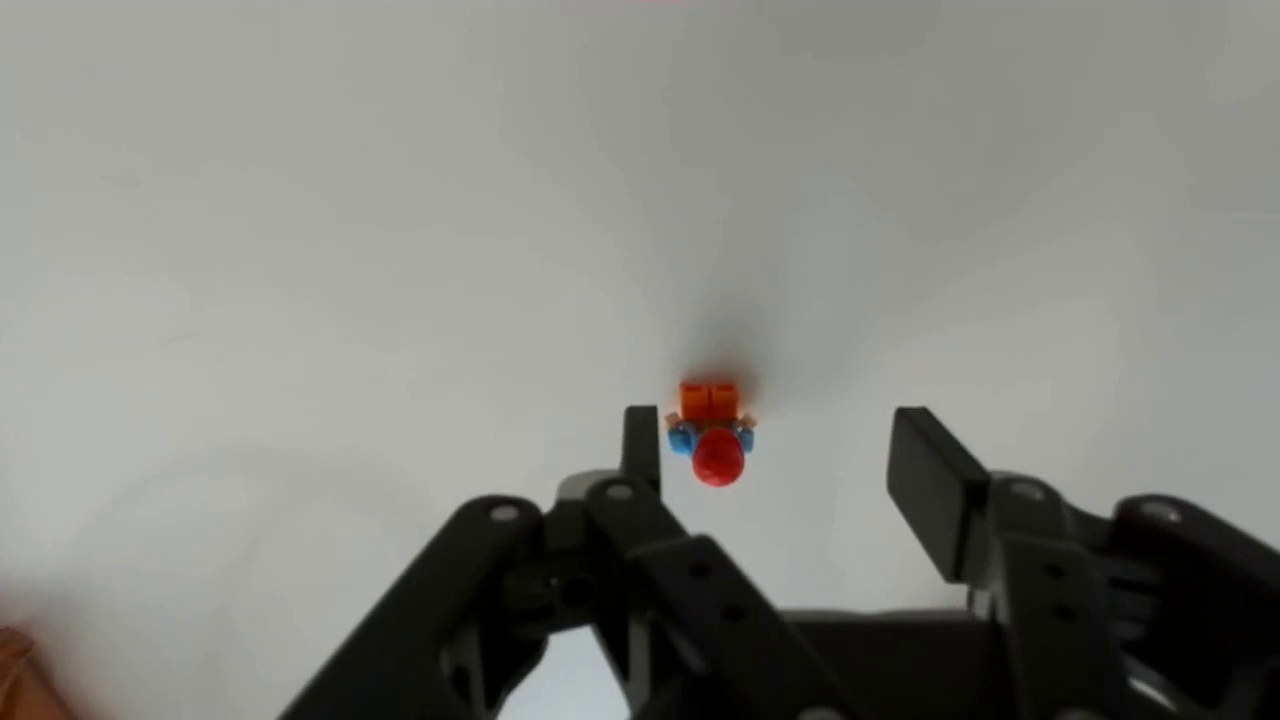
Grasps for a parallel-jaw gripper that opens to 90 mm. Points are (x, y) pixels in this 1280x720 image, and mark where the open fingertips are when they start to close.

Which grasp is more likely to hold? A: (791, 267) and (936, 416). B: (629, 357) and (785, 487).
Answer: B

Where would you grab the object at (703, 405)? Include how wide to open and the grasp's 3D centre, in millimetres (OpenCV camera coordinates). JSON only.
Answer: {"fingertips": [[639, 422], [782, 410]], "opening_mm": 38, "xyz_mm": [18, 14, 194]}

